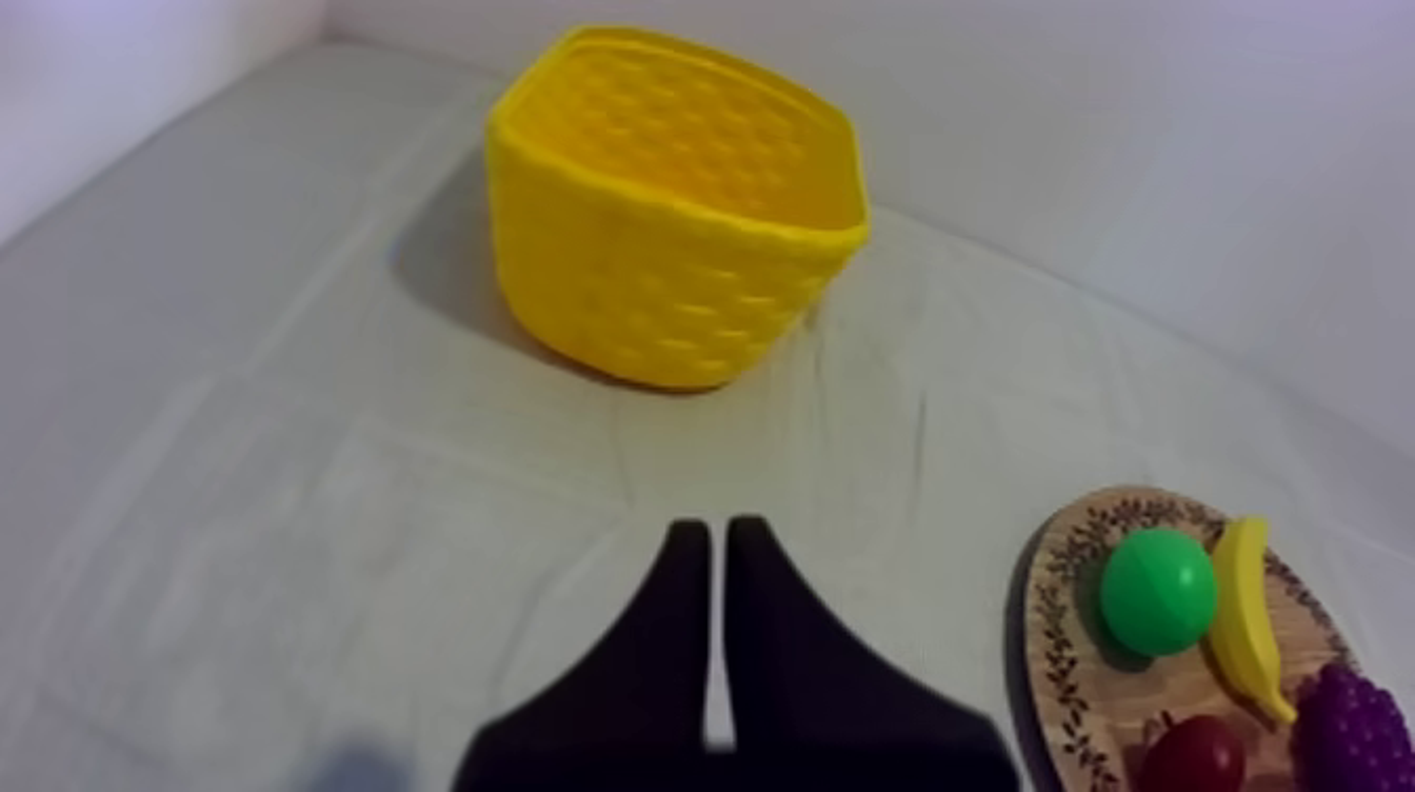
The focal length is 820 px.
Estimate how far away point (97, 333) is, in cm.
35.8
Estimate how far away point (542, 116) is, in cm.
46.2
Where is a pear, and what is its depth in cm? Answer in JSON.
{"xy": [1159, 592], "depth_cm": 36.1}
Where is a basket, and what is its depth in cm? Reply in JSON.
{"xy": [674, 209], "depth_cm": 34.9}
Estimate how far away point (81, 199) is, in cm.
43.5
